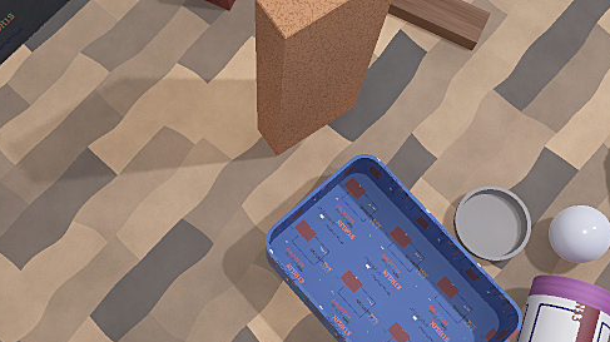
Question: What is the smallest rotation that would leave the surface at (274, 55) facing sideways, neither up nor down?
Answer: 0 deg.

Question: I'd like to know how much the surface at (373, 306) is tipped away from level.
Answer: 0 deg.

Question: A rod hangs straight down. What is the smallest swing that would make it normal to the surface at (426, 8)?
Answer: 0 deg.

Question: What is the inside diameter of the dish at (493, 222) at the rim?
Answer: 5.2 cm.

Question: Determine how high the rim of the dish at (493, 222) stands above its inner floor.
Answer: 0.9 cm.

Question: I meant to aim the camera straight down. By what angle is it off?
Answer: 18 deg.

